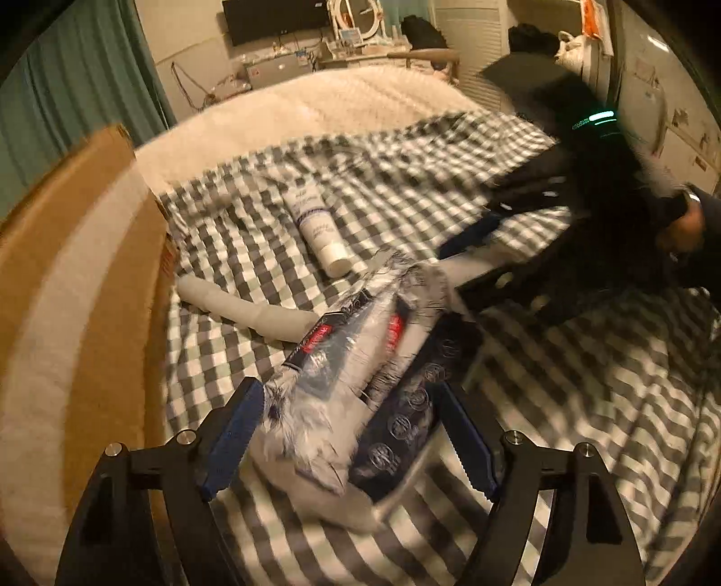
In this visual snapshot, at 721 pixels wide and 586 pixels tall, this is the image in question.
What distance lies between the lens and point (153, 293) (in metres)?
0.155

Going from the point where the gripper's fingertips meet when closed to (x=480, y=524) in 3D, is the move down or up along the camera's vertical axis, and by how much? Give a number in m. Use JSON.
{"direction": "down", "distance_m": 0.062}

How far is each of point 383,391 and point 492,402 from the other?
0.206 feet

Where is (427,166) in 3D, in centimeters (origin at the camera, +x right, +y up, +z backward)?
(7.6, 14.1, -24.2)

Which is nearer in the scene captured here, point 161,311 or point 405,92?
point 161,311

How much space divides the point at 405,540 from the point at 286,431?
0.074m

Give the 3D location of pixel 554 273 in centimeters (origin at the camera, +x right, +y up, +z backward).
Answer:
(9.8, 1.7, -10.6)

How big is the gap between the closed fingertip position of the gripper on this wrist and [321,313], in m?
0.055

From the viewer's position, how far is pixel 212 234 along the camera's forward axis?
227mm

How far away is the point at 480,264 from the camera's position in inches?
7.09

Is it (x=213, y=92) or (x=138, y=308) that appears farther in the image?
(x=213, y=92)

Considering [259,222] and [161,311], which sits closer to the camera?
[161,311]

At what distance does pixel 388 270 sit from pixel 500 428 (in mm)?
81

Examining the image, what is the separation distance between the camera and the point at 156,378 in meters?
0.139

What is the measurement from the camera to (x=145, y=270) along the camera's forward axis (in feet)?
0.478

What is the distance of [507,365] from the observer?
0.428 feet

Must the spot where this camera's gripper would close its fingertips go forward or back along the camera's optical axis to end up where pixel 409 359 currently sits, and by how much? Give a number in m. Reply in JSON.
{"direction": "back", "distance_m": 0.020}

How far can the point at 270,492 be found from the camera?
4.30 inches

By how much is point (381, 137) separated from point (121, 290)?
0.297m

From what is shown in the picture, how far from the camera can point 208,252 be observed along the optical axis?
21.9cm

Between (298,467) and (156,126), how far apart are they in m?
2.250

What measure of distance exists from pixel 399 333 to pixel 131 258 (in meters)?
0.161

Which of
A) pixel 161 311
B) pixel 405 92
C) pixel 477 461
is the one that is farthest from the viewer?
pixel 405 92

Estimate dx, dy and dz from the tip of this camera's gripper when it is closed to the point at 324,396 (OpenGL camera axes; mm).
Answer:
(-9, 3, 34)

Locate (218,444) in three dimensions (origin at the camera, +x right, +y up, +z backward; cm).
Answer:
(-3.9, -4.0, -6.8)

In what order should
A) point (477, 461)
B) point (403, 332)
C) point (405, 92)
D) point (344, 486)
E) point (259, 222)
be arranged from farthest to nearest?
point (405, 92) > point (259, 222) > point (403, 332) > point (344, 486) > point (477, 461)

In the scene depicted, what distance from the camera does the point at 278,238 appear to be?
214 millimetres
